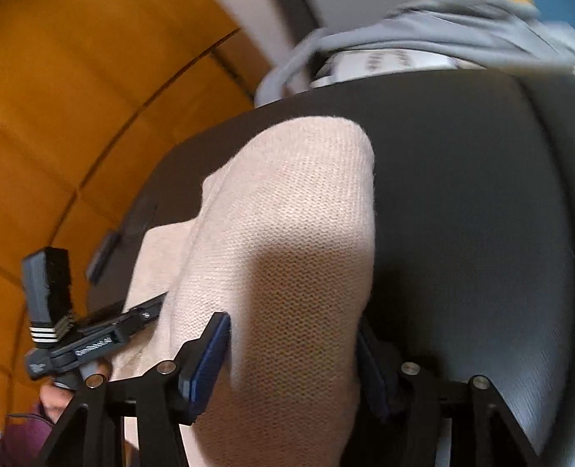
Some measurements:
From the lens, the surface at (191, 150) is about 42 cm away.
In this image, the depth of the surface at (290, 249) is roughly 9 cm.
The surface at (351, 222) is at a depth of 9 cm.
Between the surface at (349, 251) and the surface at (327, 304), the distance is 2 cm.
